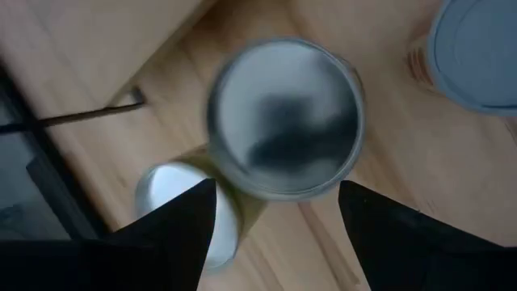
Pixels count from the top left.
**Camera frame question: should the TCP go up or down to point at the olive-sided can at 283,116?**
up

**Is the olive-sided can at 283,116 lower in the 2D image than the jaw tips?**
no

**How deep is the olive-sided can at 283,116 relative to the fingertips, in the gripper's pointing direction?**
0.7 cm

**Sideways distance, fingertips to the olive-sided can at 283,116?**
0.1 cm to the left

